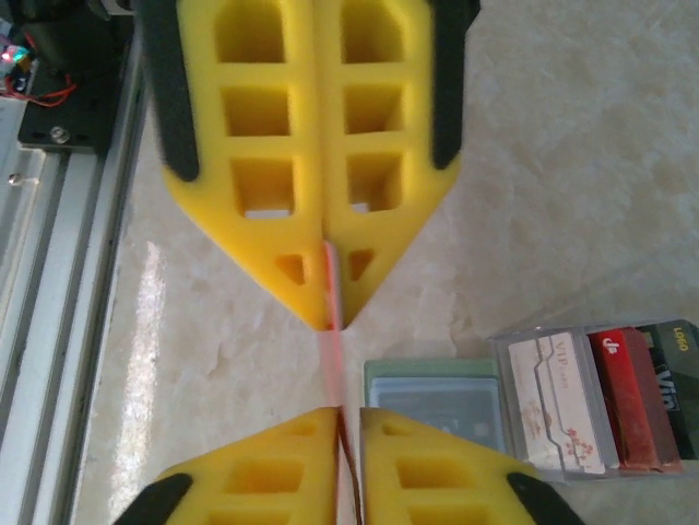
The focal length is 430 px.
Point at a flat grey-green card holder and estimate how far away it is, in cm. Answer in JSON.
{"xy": [431, 388], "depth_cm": 31.7}
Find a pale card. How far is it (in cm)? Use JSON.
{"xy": [552, 403], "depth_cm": 29.7}
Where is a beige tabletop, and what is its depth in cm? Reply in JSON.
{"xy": [568, 164], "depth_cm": 41.3}
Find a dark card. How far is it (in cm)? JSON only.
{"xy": [679, 399], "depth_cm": 28.1}
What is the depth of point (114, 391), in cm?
30.4
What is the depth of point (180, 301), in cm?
33.0
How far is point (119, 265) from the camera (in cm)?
33.5
